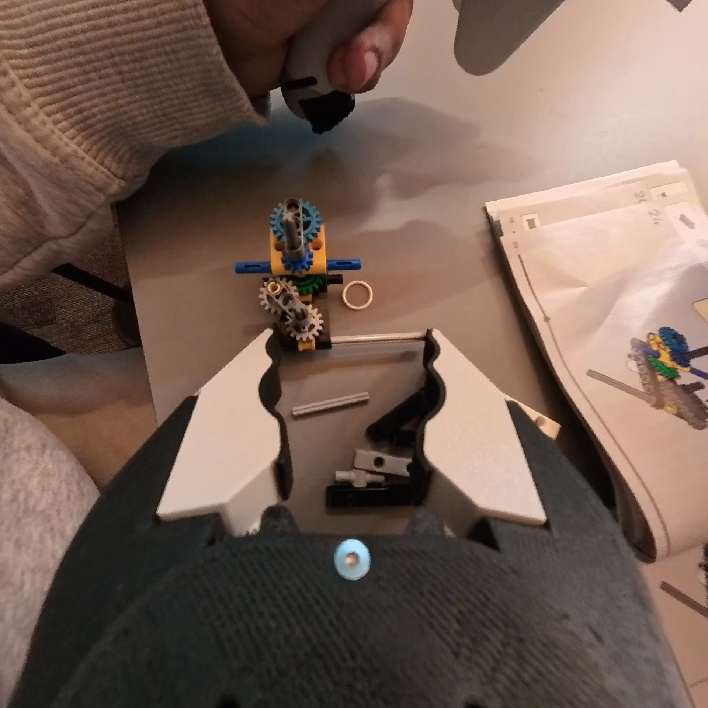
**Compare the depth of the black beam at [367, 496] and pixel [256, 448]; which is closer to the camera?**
Pixel [256, 448].

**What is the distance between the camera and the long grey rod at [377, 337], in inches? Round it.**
6 inches.

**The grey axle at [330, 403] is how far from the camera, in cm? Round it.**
15 centimetres.

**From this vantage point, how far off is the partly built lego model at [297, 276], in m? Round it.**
0.14 metres.

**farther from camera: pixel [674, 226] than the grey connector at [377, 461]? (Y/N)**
Y.

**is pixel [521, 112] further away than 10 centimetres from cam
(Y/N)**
Y.

